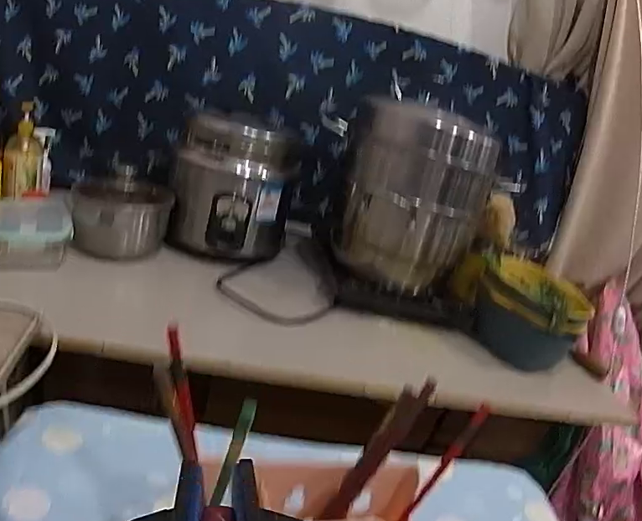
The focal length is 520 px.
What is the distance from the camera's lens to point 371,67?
111.0cm

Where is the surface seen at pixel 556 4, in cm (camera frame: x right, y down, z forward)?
(63.4, -67.2, 112.2)

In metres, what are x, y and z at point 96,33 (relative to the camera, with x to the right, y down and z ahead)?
(-0.464, -0.524, 0.991)

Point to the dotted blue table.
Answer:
(65, 501)

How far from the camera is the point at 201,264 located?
926 millimetres

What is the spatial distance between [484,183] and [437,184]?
0.102m

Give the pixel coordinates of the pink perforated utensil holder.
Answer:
(371, 509)

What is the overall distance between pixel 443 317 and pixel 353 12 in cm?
75.4

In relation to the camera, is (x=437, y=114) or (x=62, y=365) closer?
(x=62, y=365)

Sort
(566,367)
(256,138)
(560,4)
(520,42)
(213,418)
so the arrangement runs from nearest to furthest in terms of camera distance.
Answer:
(213,418)
(256,138)
(566,367)
(560,4)
(520,42)

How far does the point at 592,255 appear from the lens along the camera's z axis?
3.938ft

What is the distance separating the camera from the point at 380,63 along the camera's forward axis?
1109mm

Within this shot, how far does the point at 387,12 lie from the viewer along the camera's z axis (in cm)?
117.9

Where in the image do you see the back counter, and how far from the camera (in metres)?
(300, 325), 0.807 metres

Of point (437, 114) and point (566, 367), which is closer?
point (437, 114)

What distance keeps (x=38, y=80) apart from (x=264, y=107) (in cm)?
52.9

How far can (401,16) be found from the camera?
1.188 m

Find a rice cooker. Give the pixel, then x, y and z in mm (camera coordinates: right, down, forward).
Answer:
[233,191], at (-149, -122, 885)

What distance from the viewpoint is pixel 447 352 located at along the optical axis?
86.9 centimetres

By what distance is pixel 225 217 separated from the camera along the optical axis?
35.27 inches

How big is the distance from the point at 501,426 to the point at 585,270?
1.747 feet
